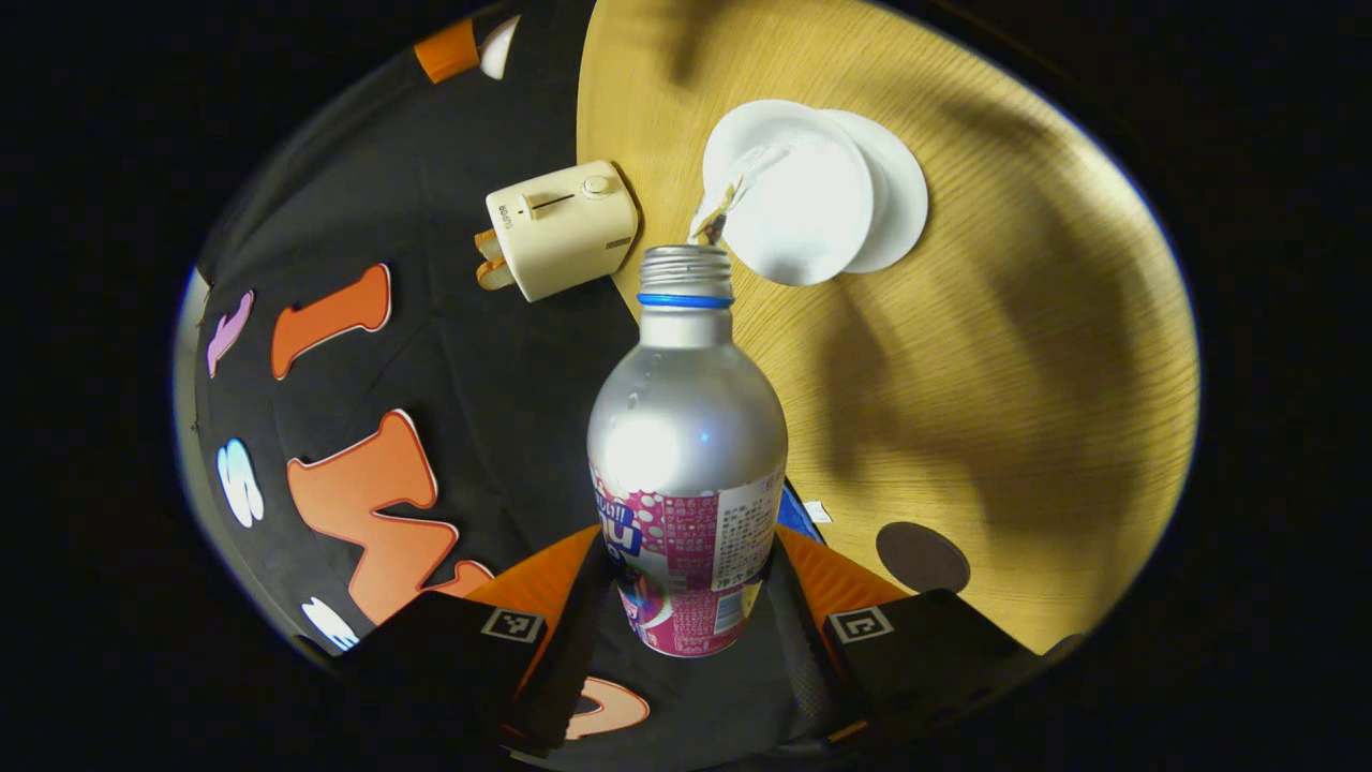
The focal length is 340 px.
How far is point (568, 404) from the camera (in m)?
0.46
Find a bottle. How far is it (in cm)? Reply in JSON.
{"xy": [688, 421], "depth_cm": 8.1}
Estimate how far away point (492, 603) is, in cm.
7.1
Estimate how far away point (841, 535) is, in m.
0.25
